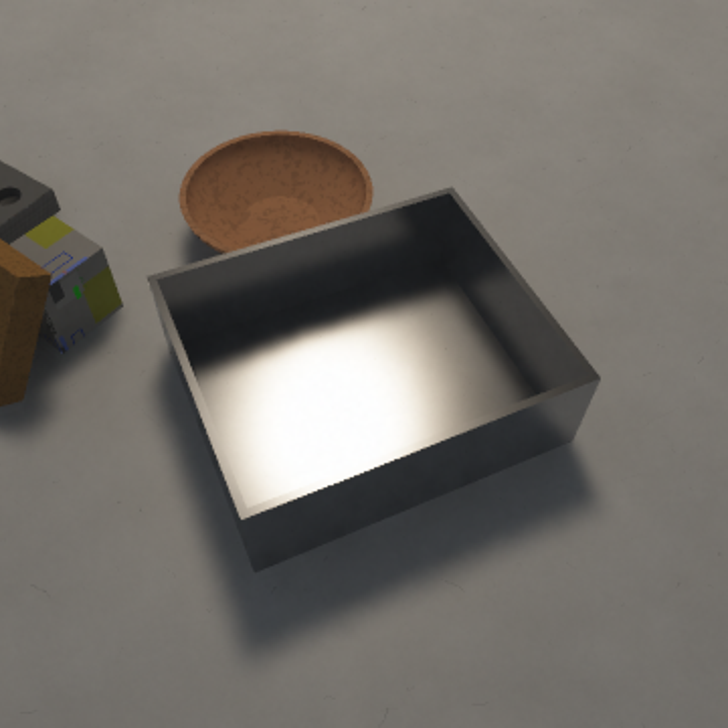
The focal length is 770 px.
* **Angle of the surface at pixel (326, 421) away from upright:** 90 deg
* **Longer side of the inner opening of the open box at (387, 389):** 172mm
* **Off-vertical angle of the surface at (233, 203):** 59 deg
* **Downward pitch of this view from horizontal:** 53 deg
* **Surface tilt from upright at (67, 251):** 90 deg
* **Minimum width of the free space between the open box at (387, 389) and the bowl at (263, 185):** 6mm
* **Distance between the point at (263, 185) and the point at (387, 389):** 182mm
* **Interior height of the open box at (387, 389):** 54mm
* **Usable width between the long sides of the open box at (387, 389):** 142mm
